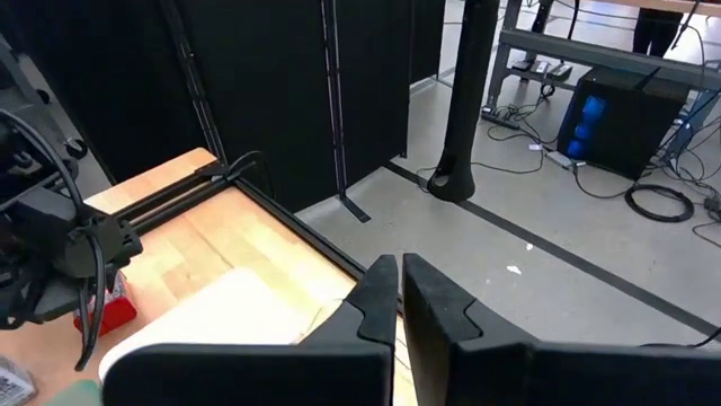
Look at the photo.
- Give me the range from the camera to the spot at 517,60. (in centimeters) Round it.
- 271 centimeters
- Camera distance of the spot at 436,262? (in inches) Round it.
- 66 inches
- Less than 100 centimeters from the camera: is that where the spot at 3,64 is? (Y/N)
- N
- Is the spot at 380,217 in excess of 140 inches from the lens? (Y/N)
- N
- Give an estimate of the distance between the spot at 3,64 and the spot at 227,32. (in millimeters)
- 1786 millimeters
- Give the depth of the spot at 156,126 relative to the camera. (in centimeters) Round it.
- 127 centimeters
